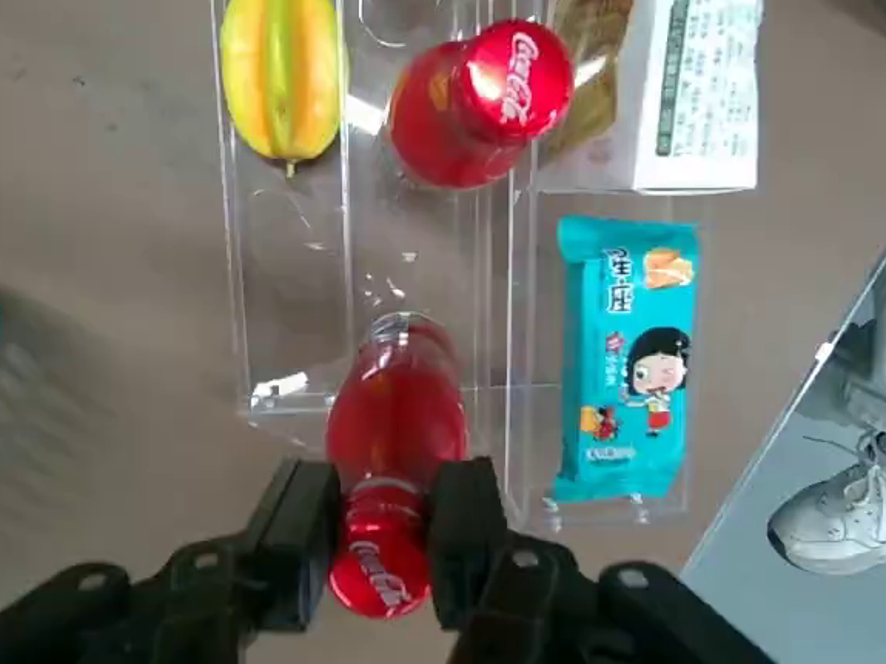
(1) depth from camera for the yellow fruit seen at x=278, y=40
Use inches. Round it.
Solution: It's 12 inches away.
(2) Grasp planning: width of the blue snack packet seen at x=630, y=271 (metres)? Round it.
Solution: Roughly 0.05 metres.
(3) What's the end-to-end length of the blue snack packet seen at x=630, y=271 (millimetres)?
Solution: I'd say 116 millimetres.
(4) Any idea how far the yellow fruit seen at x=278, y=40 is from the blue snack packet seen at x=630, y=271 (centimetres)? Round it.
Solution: Estimated: 22 centimetres.
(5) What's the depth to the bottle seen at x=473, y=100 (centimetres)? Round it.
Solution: Looks like 14 centimetres.
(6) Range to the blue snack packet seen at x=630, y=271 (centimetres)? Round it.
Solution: Depth: 23 centimetres.
